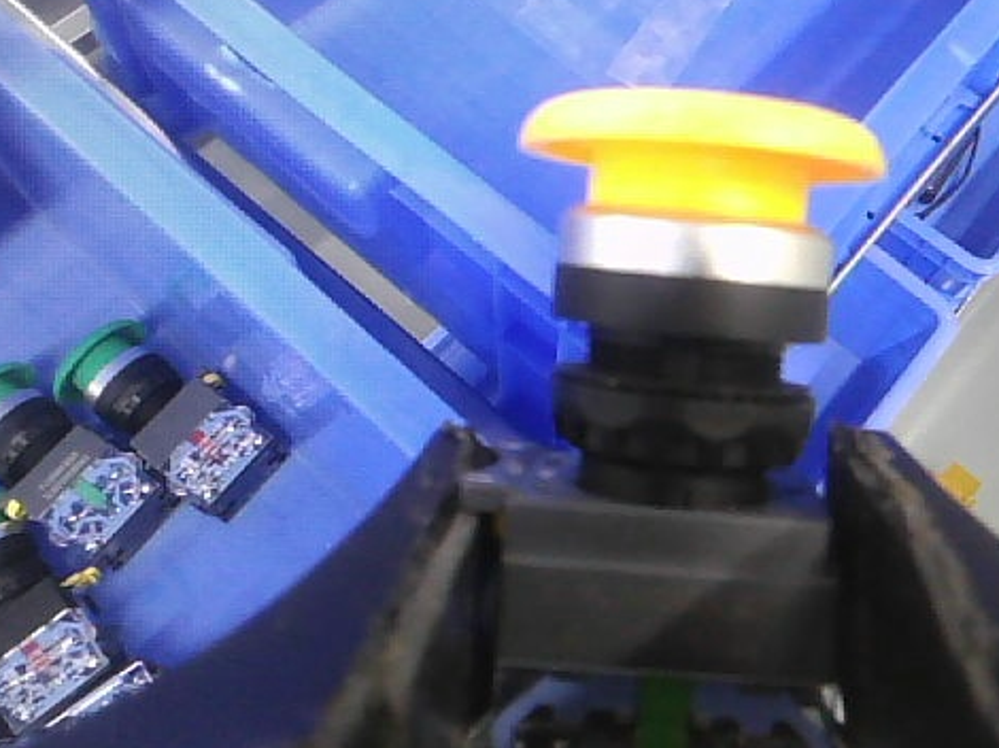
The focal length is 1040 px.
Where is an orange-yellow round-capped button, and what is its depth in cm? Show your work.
Pixel: (666, 151)
Endpoints: (521, 143), (884, 164)
Size in the image = √((884 - 521)² + (164 - 143)²) = 364 px
True size ≈ 3.5 cm
Depth = focal length × true size / size in the image = 1040 × 3.5 / 364 = 10.0 cm
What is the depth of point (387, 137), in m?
0.284
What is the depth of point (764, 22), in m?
0.537
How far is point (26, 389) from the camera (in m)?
0.373
